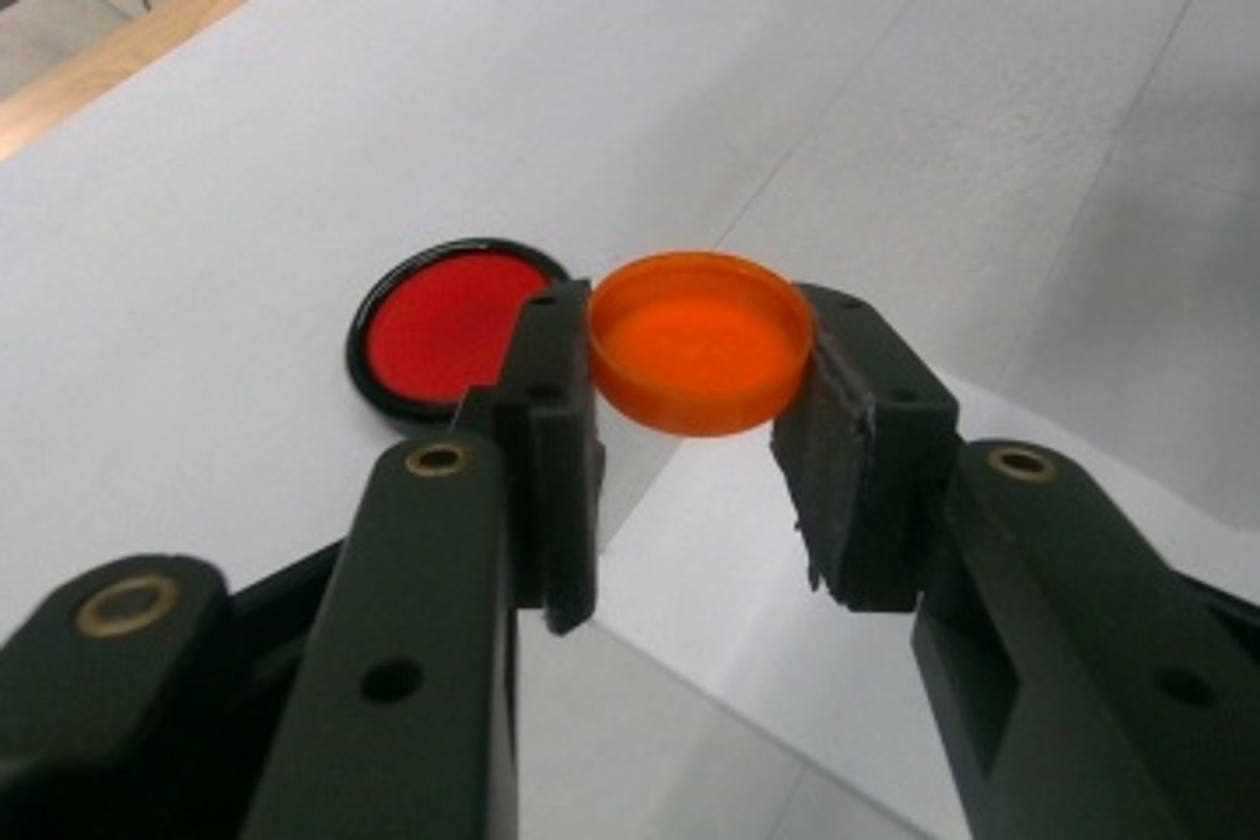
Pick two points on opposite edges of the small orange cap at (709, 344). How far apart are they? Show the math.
Physical span: about 2.4 cm
Opposite edges: (593, 344), (813, 344)
Span in pixels = 813 - 593 = 220 px
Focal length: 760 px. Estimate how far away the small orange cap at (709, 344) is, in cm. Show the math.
Distance from the camera = focal length * physical span / span in pixels = 760 * 2.4 / 220 = 8.3 cm
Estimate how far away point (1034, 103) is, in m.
0.261
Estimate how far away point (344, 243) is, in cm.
26.3
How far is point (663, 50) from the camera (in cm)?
30.7
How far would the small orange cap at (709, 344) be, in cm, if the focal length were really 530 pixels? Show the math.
Distance from the camera = focal length * physical span / span in pixels = 530 * 2.4 / 220 = 5.8 cm
